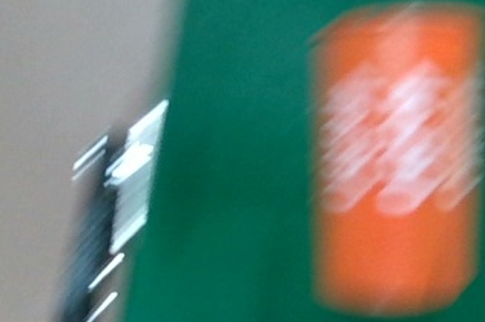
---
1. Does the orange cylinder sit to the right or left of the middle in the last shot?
right
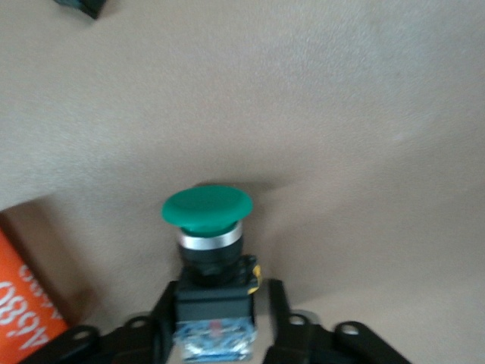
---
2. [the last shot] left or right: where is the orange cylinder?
left
